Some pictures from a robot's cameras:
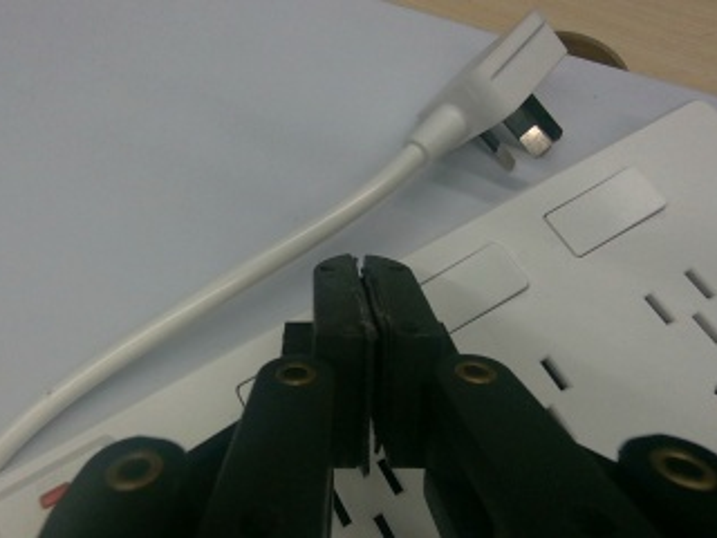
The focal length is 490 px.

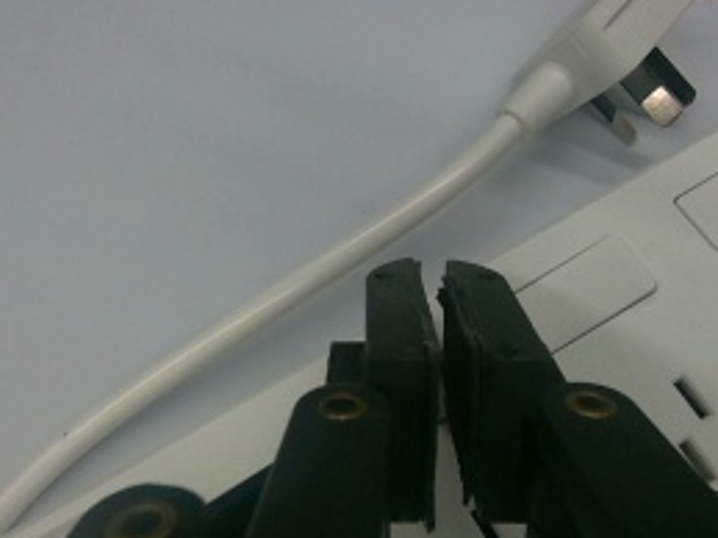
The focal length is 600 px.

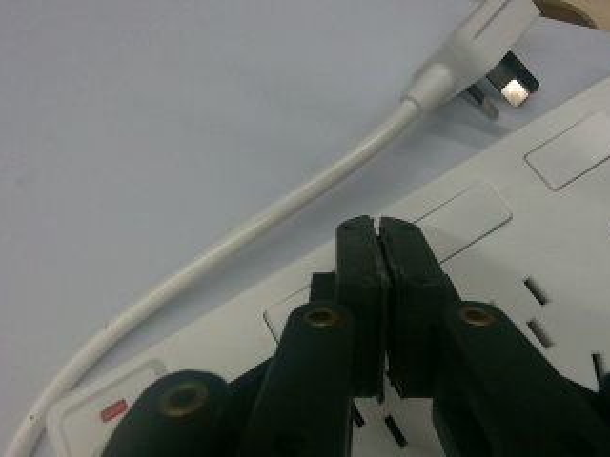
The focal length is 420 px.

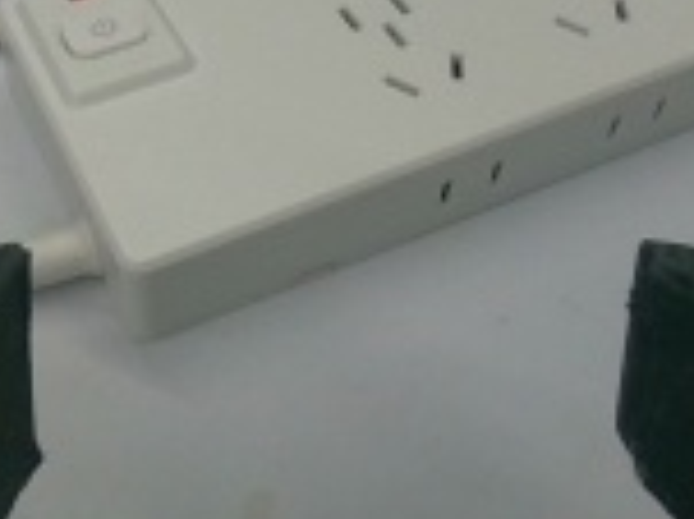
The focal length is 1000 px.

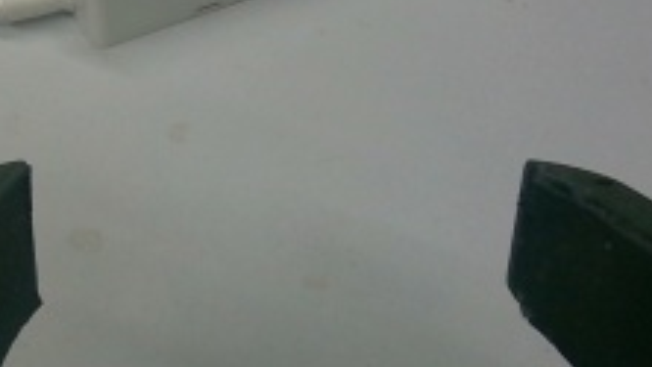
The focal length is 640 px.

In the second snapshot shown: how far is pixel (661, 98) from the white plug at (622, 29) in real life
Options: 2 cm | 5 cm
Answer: 2 cm
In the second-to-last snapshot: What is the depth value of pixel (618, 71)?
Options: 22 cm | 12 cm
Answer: 22 cm
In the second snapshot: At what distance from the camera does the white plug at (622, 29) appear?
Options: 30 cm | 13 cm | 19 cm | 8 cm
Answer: 13 cm
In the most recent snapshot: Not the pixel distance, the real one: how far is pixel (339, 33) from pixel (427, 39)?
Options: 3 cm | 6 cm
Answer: 3 cm
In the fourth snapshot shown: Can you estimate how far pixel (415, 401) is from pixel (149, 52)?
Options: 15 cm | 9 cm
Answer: 9 cm
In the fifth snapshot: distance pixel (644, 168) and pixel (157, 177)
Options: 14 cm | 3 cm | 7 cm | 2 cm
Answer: 14 cm
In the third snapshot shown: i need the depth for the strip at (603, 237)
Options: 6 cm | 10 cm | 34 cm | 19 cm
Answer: 10 cm
